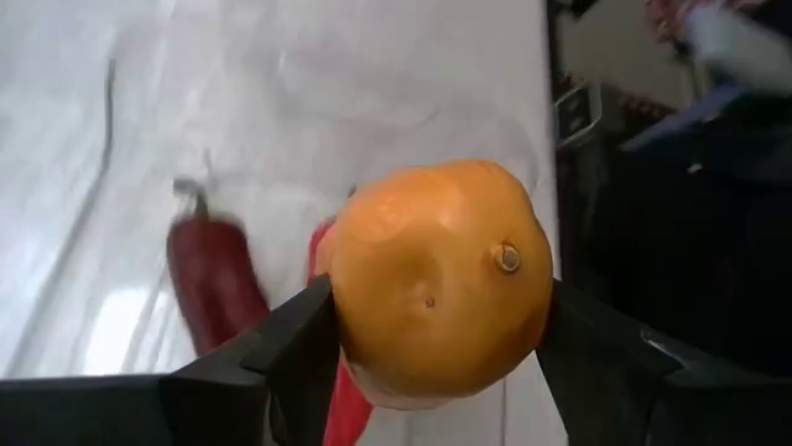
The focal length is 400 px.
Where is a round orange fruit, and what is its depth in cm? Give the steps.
Pixel: (441, 285)
Edge pixels: (336, 310), (550, 252)
Apparent span = √((550 − 336)² + (310 − 252)²) = 222 px
Physical span ≈ 4.9 cm
Depth = focal length × physical span / apparent span = 400 × 4.9 / 222 = 8.8 cm
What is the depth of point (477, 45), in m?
0.347
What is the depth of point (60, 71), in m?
0.230
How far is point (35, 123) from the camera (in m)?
0.219
